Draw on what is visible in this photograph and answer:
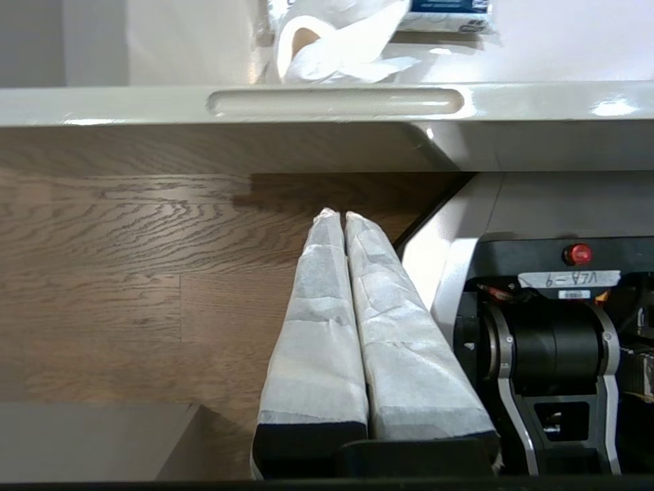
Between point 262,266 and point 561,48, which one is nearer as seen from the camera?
point 561,48

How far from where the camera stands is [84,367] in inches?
30.99

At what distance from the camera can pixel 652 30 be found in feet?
1.413

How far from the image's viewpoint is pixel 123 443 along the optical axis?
2.200 ft

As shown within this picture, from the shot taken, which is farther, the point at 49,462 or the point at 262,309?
the point at 262,309

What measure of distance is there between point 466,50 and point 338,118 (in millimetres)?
276

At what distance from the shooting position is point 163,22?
0.404 m

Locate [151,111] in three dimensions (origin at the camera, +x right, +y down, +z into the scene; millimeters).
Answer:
(-85, -65, 208)

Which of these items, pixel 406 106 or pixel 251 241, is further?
pixel 251 241

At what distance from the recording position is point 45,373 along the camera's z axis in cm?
78.4

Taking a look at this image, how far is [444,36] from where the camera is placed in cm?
42.2

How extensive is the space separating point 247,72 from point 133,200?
1.591 ft

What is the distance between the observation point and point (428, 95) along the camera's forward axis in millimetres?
216

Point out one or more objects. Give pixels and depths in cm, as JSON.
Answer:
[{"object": "wooden floor", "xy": [36, 272], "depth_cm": 78.1}]

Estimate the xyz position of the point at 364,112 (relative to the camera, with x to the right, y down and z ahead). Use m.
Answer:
(0.018, -0.063, 0.213)

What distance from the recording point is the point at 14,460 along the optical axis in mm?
621

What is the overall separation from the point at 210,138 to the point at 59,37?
267mm

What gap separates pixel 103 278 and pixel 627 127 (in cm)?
80.6
